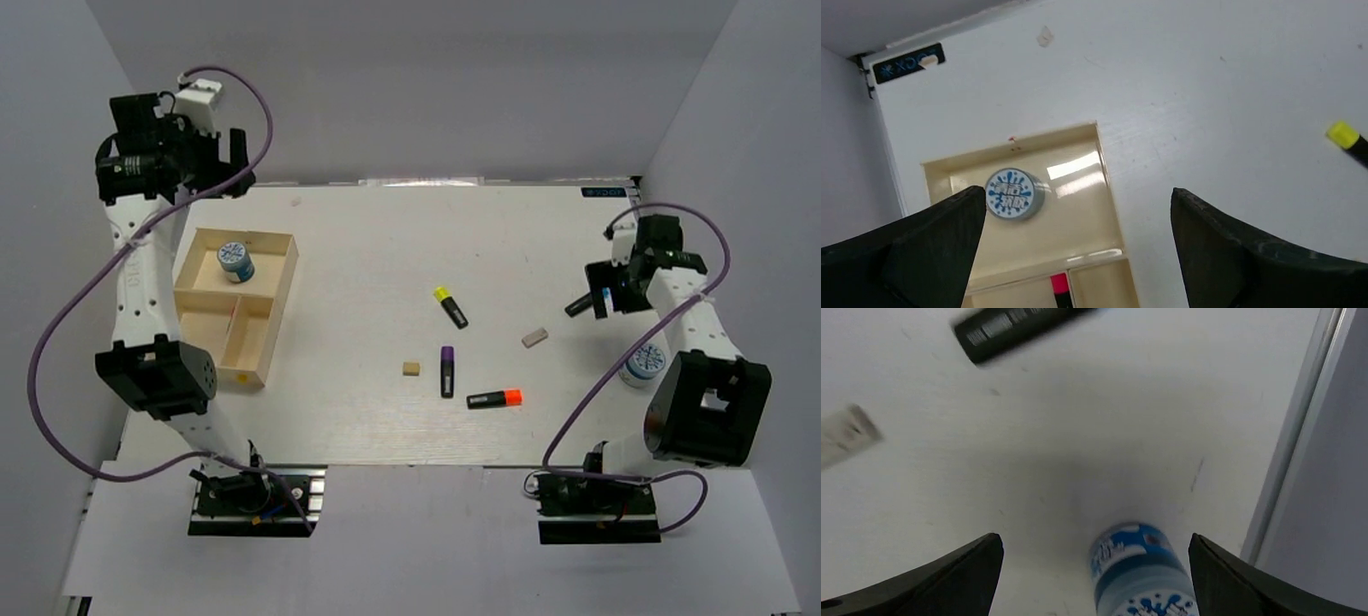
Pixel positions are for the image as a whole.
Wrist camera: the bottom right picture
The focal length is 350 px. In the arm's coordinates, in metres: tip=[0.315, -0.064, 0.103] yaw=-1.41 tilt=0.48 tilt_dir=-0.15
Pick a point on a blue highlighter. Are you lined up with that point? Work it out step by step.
Blue highlighter: at (1046, 311)
Where the gripper would land: (1078, 469)
Error right in the image ≈ -0.015 m
Error up in the image ≈ 0.091 m
Image right, in the arm's axes = (cos(yaw), sin(yaw)) = (cos(-1.41), sin(-1.41)) = (0.160, -0.987)
Image up, in the arm's axes = (-sin(yaw), cos(yaw)) = (0.987, 0.160)
Move = error right * image right + error up * image up = -0.015 * (0.160, -0.987) + 0.091 * (0.987, 0.160) = (0.087, 0.029) m
Goal = tip + move = (0.315, -0.064) + (0.087, 0.029) = (0.402, -0.035) m
Length of the move = sqrt(0.087^2 + 0.029^2) = 0.092 m
Lined up (within 0.02 m)? 0.092 >= 0.02, so no
